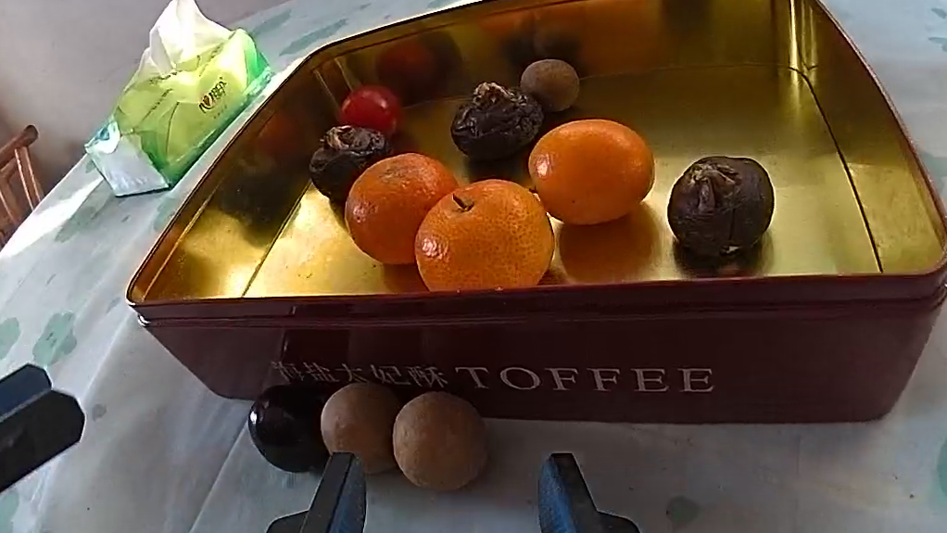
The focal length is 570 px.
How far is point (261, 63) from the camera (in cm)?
39.9
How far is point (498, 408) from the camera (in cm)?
14.7
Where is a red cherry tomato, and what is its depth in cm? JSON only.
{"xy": [371, 105], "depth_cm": 25.5}
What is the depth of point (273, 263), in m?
0.240
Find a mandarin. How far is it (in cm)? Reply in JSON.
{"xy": [592, 171], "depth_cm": 17.1}
